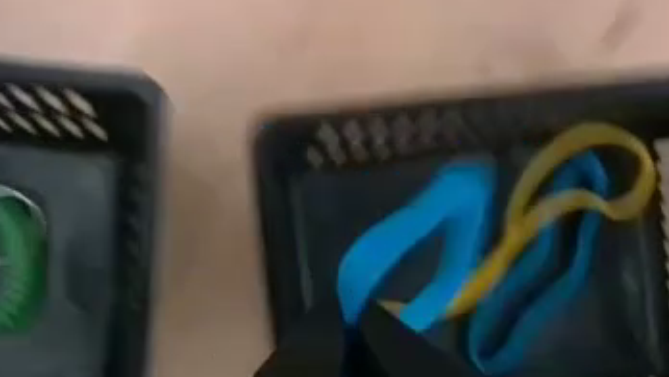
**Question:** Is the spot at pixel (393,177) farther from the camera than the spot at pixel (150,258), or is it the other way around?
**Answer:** In terms of distance to the camera, between the spot at pixel (393,177) and the spot at pixel (150,258) the larger belongs to the spot at pixel (393,177).

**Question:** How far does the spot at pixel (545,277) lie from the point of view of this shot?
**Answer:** The z-distance from the camera to the spot at pixel (545,277) is 8.6 in.

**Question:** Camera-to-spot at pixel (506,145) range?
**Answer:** In camera coordinates, the spot at pixel (506,145) has a depth of 8.2 in.

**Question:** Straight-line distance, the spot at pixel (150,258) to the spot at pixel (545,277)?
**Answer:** The real-world distance between the spot at pixel (150,258) and the spot at pixel (545,277) is approximately 5.4 in.

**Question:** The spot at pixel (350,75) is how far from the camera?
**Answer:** From the viewpoint of this photo, the spot at pixel (350,75) is 8.3 in away.

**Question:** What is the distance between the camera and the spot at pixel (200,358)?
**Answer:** Measured from the camera, the spot at pixel (200,358) is 7.8 in away.

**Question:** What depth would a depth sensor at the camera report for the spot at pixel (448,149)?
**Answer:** The distance from the camera to the spot at pixel (448,149) is 8.0 in.

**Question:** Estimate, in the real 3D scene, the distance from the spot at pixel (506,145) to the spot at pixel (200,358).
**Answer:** The spot at pixel (506,145) and the spot at pixel (200,358) are 4.8 in apart.

